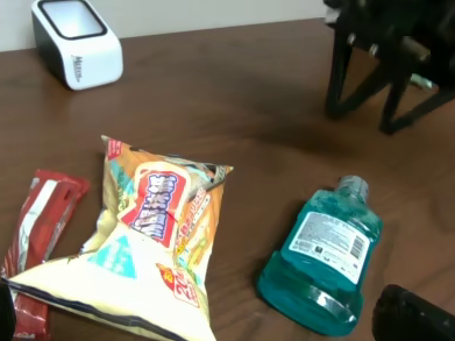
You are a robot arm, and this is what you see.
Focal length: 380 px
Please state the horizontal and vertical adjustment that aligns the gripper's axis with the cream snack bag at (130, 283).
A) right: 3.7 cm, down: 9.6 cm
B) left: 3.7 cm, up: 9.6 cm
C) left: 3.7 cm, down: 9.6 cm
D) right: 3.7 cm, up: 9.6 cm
C
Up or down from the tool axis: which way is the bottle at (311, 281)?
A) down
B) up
A
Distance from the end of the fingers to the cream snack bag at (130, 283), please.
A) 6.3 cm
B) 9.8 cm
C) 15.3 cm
C
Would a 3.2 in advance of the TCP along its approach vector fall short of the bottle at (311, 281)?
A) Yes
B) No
A
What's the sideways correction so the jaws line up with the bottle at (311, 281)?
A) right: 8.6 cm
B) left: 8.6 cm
A
